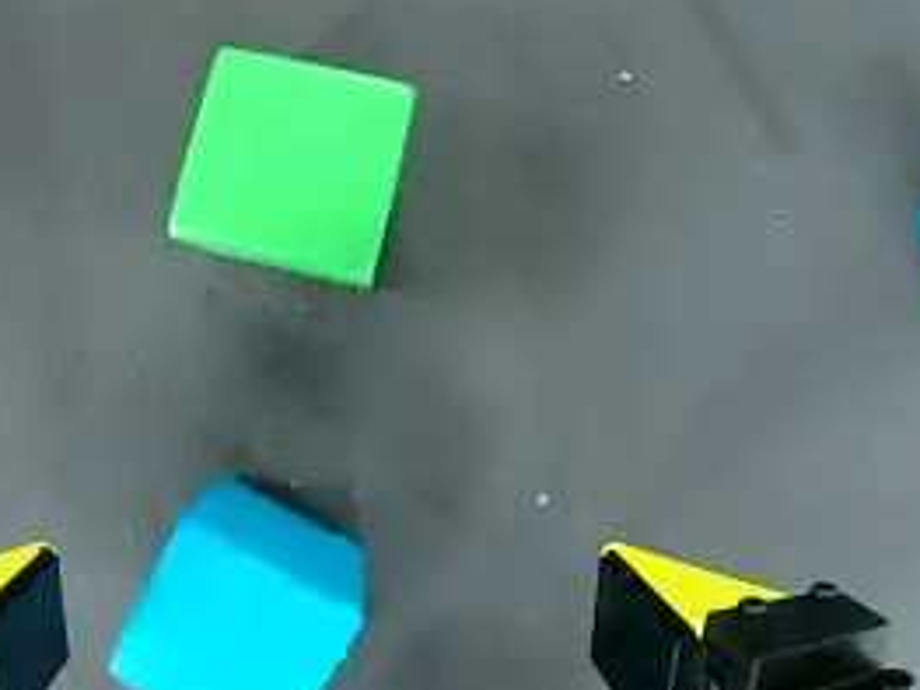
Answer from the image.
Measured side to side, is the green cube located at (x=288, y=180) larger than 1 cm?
Yep.
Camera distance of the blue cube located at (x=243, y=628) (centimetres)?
9.6 cm.
